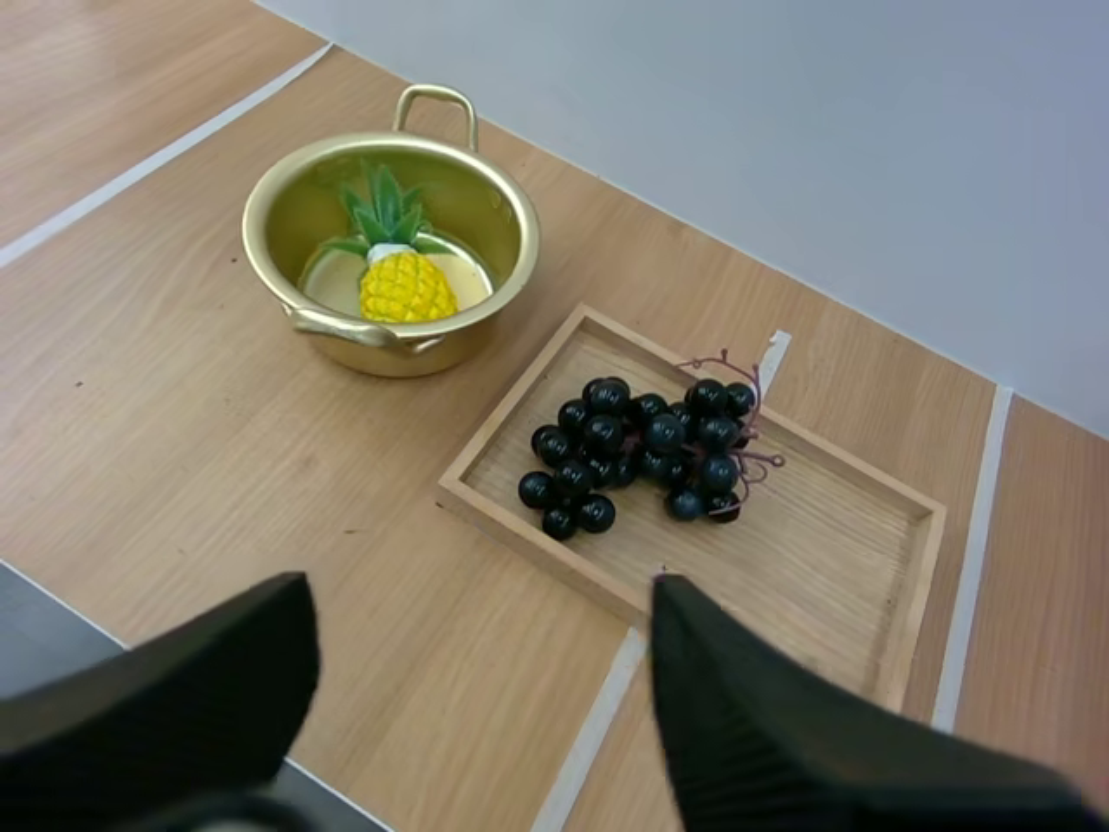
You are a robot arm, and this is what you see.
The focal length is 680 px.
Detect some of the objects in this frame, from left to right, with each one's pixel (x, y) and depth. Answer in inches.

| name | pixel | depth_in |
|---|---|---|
| yellow toy pineapple | [401, 283] | 14.9 |
| gold metal pot | [468, 200] | 17.5 |
| black grape bunch | [695, 448] | 15.0 |
| wooden tray | [830, 559] | 15.3 |

